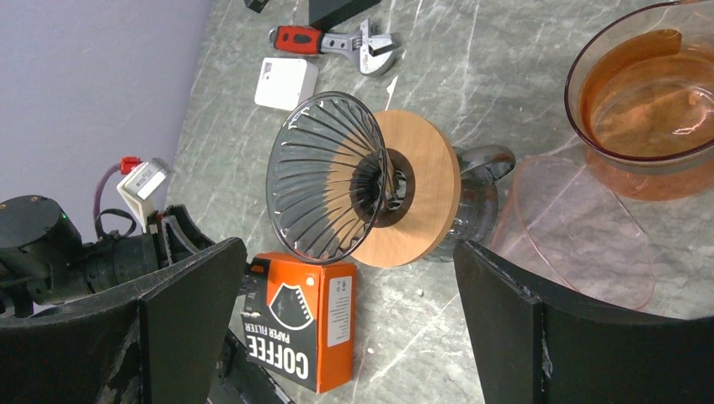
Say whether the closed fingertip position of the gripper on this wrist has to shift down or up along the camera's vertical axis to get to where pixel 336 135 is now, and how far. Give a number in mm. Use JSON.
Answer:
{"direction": "up", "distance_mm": 64}

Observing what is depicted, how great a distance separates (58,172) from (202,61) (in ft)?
1.063

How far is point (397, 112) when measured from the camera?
0.276 meters

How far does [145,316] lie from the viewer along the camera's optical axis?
8.2 cm

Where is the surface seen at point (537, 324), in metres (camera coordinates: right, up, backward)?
(0.038, -0.027, -0.079)

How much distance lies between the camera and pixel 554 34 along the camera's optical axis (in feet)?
1.019

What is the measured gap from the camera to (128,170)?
39.3 cm

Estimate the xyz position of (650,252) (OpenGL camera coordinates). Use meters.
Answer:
(0.205, -0.038, -0.258)

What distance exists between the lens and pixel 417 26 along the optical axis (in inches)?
15.73

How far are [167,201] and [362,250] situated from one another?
25.02 inches

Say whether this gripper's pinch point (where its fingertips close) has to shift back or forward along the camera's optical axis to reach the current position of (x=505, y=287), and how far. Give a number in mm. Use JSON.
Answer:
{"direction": "back", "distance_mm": 53}

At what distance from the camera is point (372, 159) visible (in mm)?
278

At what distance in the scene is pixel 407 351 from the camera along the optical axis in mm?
377

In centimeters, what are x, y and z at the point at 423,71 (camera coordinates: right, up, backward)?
(6.4, 13.8, -39.1)

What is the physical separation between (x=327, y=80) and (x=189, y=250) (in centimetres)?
27.1

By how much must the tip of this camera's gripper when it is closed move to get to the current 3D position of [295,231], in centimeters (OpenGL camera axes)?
(-4.2, -0.3, -10.6)

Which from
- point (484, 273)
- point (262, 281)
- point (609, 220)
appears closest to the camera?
point (484, 273)

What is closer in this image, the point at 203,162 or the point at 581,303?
the point at 581,303

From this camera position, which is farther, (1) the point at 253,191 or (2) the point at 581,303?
(1) the point at 253,191

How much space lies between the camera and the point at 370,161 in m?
0.281

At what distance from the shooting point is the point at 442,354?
35.2 cm

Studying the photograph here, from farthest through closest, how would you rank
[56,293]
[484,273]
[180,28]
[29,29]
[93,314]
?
[180,28] → [29,29] → [56,293] → [484,273] → [93,314]

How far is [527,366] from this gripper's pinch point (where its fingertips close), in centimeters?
8.1

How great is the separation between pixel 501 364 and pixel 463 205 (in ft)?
0.689

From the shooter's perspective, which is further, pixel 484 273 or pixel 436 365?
pixel 436 365

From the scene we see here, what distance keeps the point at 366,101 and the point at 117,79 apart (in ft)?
1.684

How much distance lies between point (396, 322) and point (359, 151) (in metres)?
0.207
